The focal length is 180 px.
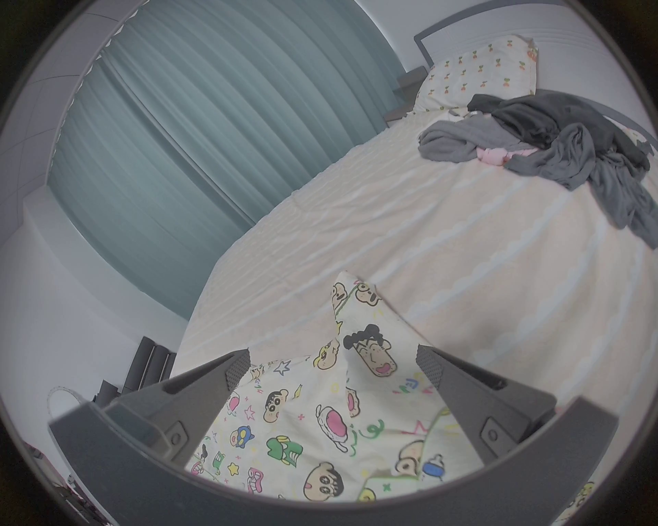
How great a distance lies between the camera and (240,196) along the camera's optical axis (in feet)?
3.94

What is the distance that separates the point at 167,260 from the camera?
4.435ft

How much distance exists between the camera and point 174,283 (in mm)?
1511

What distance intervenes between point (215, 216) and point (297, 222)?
41.11 inches

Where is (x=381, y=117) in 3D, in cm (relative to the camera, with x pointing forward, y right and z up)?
(110.6, 41.1, 113.0)

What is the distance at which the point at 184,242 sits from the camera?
51.40 inches

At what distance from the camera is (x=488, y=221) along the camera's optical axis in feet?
0.61

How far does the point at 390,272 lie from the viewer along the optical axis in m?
0.24

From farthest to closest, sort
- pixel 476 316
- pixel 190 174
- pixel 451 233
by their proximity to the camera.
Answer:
pixel 190 174 → pixel 451 233 → pixel 476 316

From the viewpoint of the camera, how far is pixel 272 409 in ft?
0.66

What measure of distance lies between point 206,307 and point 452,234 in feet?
2.92

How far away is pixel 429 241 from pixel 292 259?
323mm

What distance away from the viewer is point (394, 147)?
56.3 centimetres

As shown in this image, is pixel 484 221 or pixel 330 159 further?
pixel 330 159

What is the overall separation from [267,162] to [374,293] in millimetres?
1258

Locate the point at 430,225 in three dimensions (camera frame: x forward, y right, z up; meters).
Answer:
(0.245, 0.157, 0.058)

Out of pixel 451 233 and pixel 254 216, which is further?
pixel 254 216

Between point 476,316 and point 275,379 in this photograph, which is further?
point 275,379

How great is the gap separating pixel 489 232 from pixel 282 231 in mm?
606

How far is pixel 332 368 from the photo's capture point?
19.8 centimetres

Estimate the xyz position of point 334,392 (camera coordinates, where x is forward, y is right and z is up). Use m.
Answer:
(0.176, 0.008, -0.147)

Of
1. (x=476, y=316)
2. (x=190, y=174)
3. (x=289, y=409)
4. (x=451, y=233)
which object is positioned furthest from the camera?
(x=190, y=174)

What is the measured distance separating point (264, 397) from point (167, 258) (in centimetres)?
185.9
